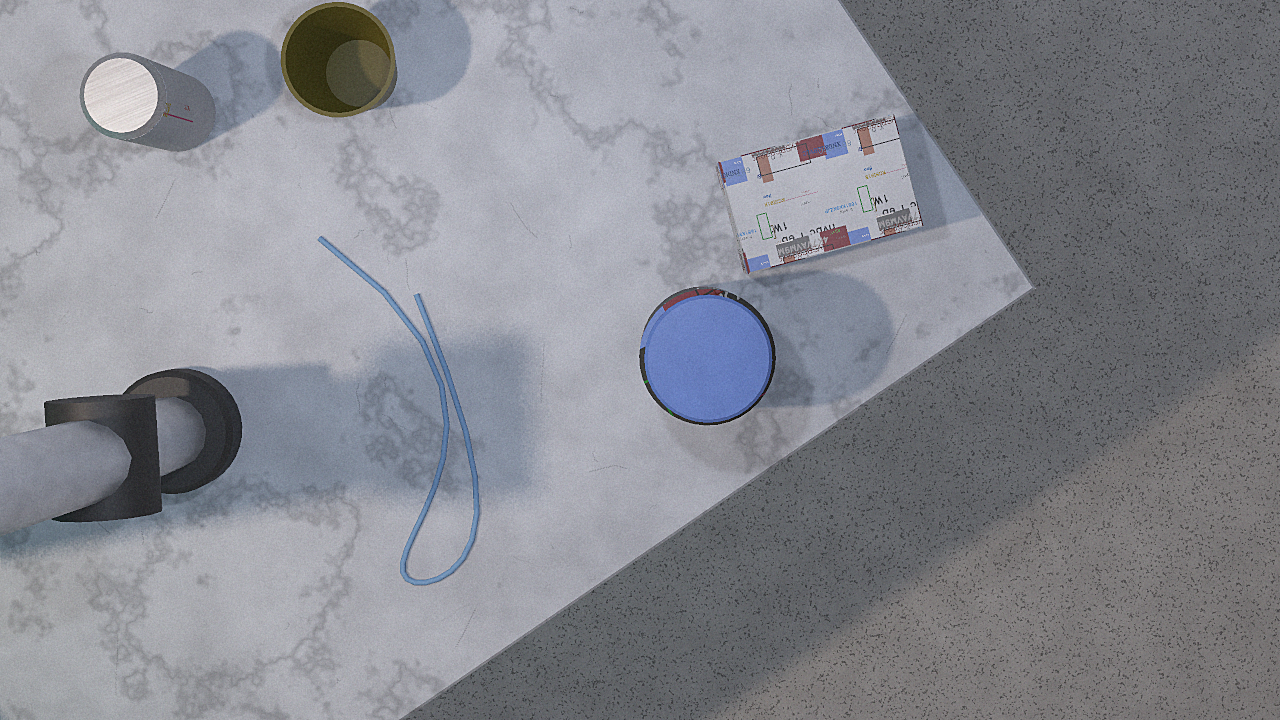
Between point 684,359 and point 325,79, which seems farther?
point 325,79

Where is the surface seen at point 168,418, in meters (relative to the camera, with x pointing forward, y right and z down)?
(1.150, -0.297, 0.037)

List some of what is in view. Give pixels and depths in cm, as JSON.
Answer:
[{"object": "box", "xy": [819, 194], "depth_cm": 117.4}, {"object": "cup", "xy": [339, 60], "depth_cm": 123.6}]

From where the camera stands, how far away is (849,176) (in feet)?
3.85

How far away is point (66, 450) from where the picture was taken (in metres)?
0.97

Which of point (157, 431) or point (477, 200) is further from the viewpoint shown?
point (477, 200)

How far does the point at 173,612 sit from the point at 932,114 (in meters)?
1.20

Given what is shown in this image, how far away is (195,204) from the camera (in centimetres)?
124.6

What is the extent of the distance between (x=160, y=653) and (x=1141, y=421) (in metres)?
1.30

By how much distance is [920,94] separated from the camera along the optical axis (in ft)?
7.03

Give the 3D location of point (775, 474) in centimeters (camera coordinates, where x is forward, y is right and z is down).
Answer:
(216.8, 16.1, 13.6)

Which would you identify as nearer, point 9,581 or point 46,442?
point 46,442

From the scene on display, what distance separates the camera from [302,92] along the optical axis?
1.17 metres

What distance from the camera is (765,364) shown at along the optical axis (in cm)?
111.3

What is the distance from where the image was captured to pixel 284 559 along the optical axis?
1.26 meters

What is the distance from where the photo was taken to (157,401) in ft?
3.88

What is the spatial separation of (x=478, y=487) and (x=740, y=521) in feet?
3.13

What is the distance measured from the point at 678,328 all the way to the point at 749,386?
5.6 centimetres
